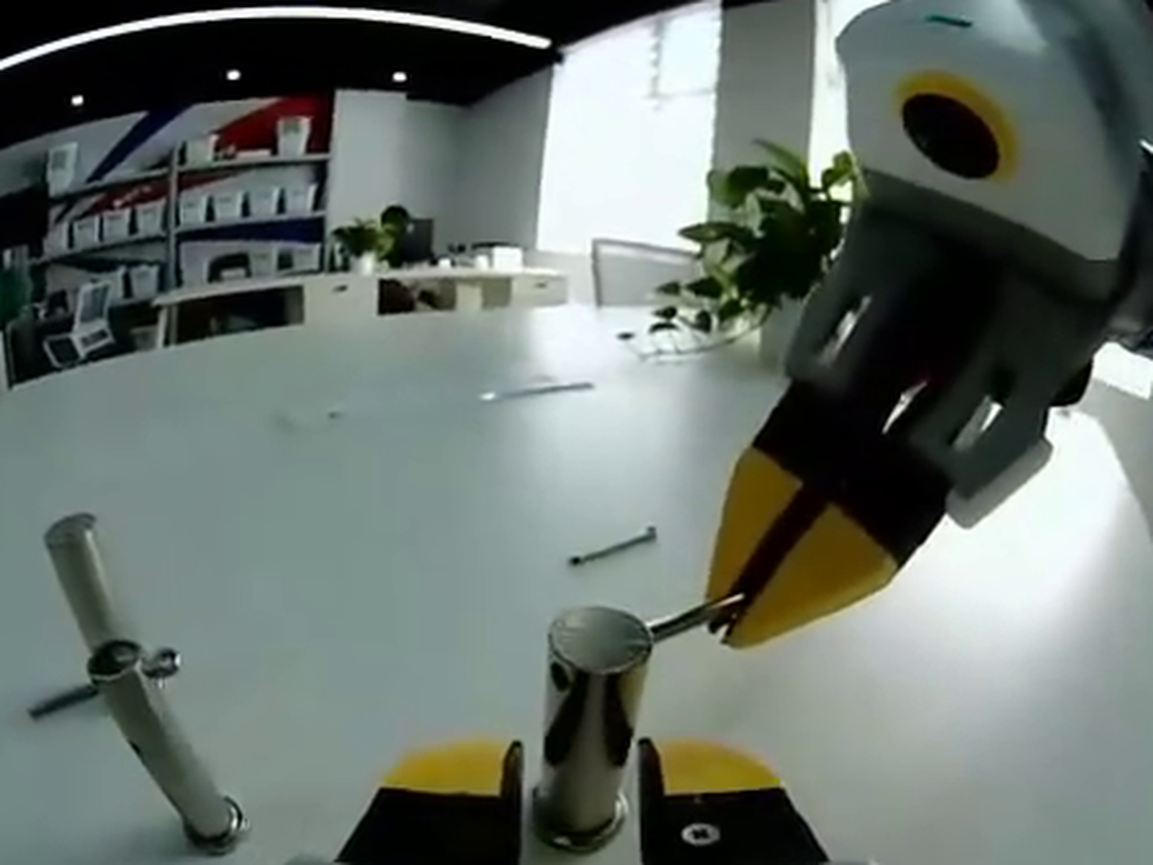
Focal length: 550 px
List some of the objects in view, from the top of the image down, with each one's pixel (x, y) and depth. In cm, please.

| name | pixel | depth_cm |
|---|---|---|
| white storage bin | [292, 132] | 351.8 |
| white storage bin | [297, 199] | 377.4 |
| white storage bin | [263, 202] | 360.1 |
| white storage bin | [227, 207] | 340.8 |
| white storage bin | [150, 217] | 305.7 |
| green potted plant | [775, 232] | 66.9 |
| green potted plant | [364, 240] | 273.5 |
| office chair | [626, 274] | 158.7 |
| white storage bin | [142, 279] | 324.8 |
| shiny metal cylinder | [598, 657] | 9.4 |
| shiny metal cylinder | [212, 822] | 9.5 |

